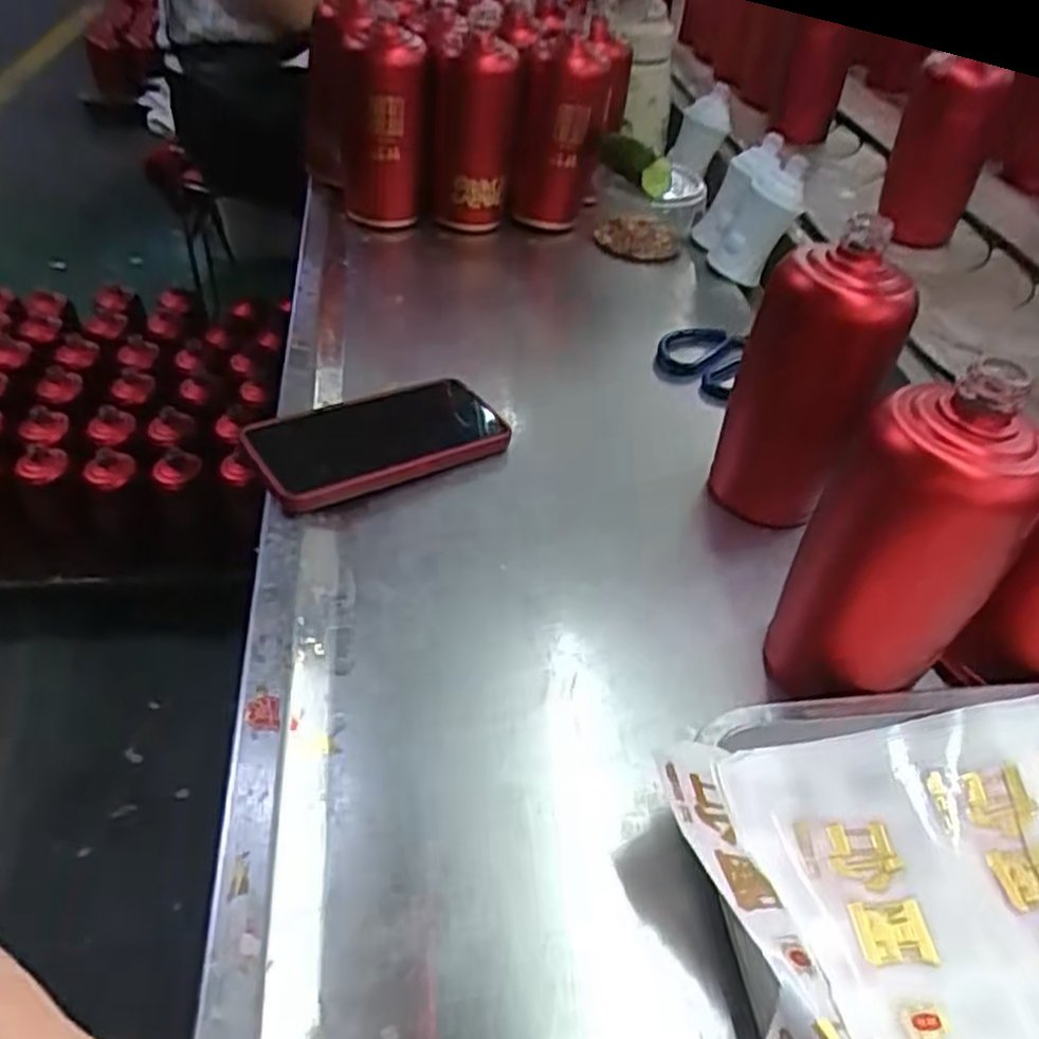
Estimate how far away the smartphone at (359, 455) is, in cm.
56.3
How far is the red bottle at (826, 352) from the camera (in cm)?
51.4
